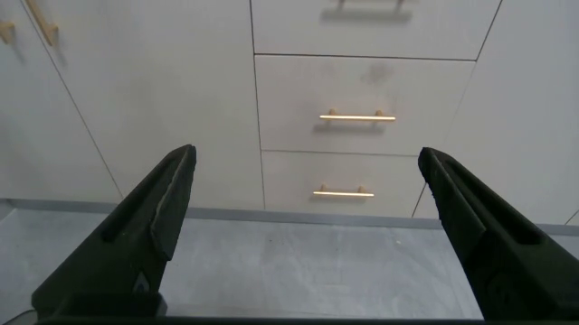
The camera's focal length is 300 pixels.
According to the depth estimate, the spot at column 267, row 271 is 0.788 m from the camera.
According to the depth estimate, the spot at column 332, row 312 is 0.719 m from the camera.
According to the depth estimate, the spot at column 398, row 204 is 0.768 m from the camera.
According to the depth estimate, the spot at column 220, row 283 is 0.760 m from the camera.
